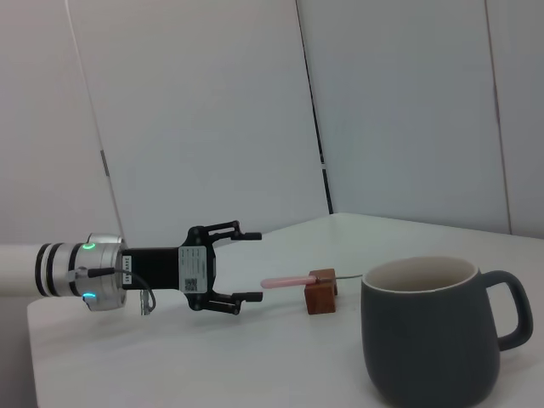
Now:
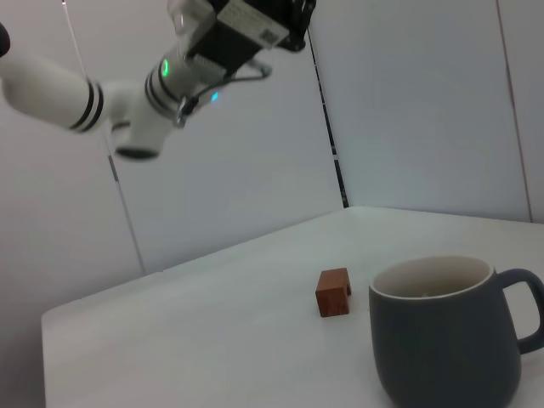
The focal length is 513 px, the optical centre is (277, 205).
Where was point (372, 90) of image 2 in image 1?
[363, 101]
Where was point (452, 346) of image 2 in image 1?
[438, 338]
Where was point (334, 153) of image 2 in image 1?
[322, 162]
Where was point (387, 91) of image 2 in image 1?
[377, 102]
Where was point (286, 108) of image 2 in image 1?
[278, 114]
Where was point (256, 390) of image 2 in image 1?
[246, 379]
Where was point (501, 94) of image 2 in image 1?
[487, 111]
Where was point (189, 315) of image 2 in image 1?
[177, 309]
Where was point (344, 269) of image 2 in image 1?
[332, 270]
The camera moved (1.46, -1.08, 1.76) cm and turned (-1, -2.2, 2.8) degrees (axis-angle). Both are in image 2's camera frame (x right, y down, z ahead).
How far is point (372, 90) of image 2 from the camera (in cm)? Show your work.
In image 1: (363, 101)
Lens distortion: small
Corrected for the turn = (363, 101) rotated by (1, 2.2, -2.8) degrees = (378, 86)
Disparity in x = 378 - 372 = 6 px, too small to triangulate
Estimated depth: about 86.7 cm
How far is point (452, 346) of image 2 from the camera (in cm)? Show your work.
In image 1: (438, 338)
Lens distortion: small
Corrected for the turn = (438, 338) rotated by (1, 2.2, -2.8) degrees = (465, 322)
Disparity in y = 322 - 346 = -24 px
Pixels from centre = 322 - 205 = 117 px
Depth = (focal length * move down - pixels from centre * move ahead) / disparity = (513 * (-1.08) - 117 * 1.76) / (-24) = (-554.04 - 205.92) / (-24) = -759.96 / (-24) = 31.7 cm
